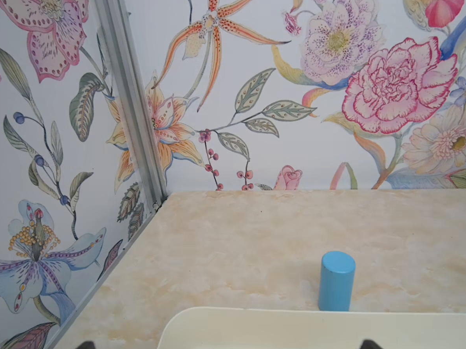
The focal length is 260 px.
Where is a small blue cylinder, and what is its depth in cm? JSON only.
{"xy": [338, 264], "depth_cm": 24.5}
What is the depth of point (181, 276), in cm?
33.4
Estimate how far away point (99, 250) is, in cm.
42.4
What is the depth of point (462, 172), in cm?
46.2
